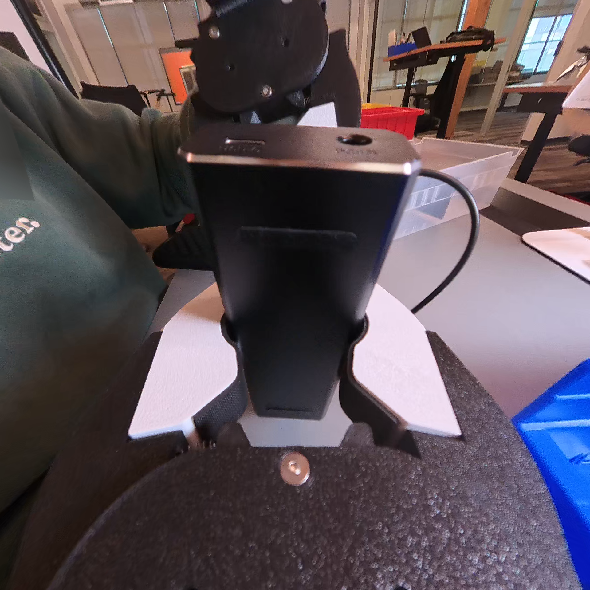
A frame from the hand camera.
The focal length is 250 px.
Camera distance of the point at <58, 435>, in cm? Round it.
18
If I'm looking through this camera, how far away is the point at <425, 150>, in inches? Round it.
23
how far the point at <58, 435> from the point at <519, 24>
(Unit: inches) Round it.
262
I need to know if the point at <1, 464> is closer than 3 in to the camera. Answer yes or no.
No
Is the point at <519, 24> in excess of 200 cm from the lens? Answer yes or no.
Yes
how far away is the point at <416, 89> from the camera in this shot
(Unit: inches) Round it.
161
